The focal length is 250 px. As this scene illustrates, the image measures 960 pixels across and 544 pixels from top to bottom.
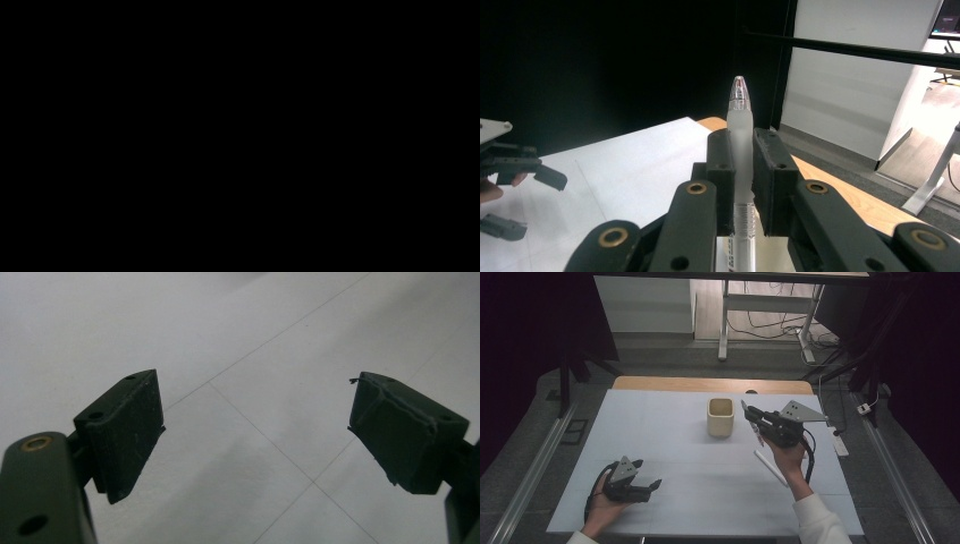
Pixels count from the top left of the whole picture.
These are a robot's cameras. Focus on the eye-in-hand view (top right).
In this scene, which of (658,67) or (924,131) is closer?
(658,67)

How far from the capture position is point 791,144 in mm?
1859

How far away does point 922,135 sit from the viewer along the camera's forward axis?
6.661 feet

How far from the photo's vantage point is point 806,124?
1.89m

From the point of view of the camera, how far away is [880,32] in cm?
131.8

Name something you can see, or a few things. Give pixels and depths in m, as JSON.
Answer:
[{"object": "pen", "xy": [739, 131], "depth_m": 0.096}]

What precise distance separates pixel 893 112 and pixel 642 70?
4.600 ft

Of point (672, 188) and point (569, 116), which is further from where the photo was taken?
point (569, 116)

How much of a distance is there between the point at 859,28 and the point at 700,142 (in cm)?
133.0

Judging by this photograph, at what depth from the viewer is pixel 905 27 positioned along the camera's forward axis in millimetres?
1234

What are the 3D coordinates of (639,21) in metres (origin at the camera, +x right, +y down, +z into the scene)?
(-0.318, -0.465, 0.987)

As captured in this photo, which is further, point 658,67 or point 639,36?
point 658,67

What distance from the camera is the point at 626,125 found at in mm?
1103

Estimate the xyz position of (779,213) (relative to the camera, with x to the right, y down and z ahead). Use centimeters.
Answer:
(1.9, 2.4, 7.6)

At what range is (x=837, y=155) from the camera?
5.708ft

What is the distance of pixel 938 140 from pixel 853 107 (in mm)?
1007

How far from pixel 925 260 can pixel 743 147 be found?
6.0cm

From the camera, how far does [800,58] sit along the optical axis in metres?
1.77
